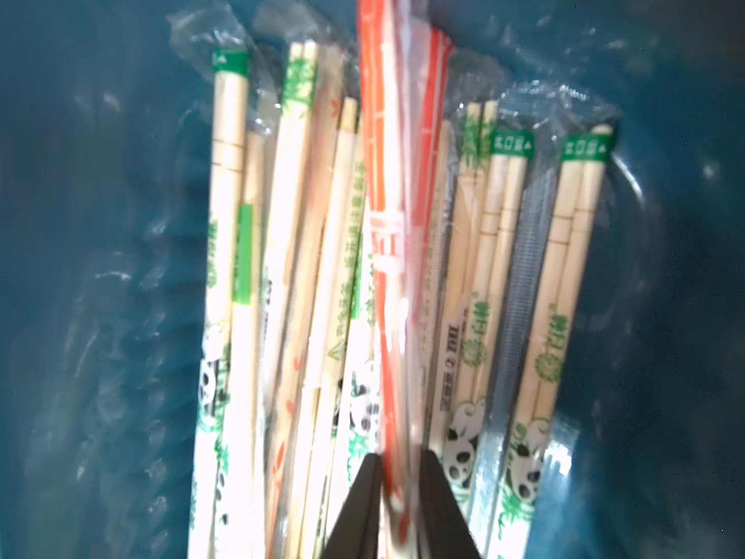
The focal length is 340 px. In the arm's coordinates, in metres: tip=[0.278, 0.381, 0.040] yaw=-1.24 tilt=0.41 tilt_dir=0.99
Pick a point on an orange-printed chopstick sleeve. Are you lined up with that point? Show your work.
Orange-printed chopstick sleeve: pixel (388, 210)
Where the gripper would land: (408, 470)
Offset right in the image ≈ -0.004 m
Offset up in the image ≈ 0.067 m
Image right, in the arm's axes = (cos(yaw), sin(yaw)) = (cos(-1.24), sin(-1.24)) = (0.325, -0.946)
Image up, in the arm's axes = (-sin(yaw), cos(yaw)) = (0.946, 0.325)
Move = offset right · image right + offset up · image up = -0.004 · (0.325, -0.946) + 0.067 · (0.946, 0.325) = (0.062, 0.026) m
Goal = tip + move = (0.278, 0.381) + (0.062, 0.026) = (0.340, 0.407) m
Length of the move = √(0.062² + 0.026²) = 0.067 m
Lined up (within 0.02 m)? 0.067 ≥ 0.02, so no
